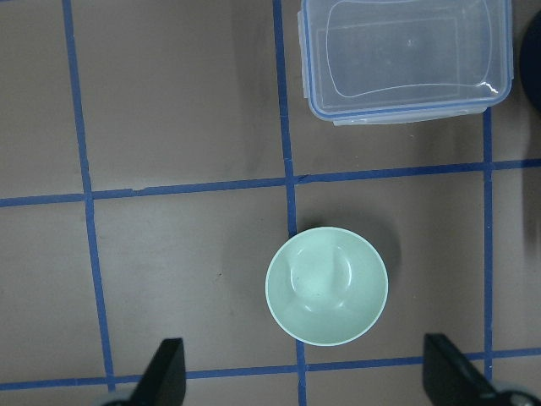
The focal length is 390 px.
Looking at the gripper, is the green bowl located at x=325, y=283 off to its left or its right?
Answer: Right!
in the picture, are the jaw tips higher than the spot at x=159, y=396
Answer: Yes.
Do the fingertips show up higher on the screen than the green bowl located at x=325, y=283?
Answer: No.
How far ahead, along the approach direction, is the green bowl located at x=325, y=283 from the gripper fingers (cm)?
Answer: I'd say 31.5 centimetres.
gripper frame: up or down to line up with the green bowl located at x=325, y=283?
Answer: Move down.
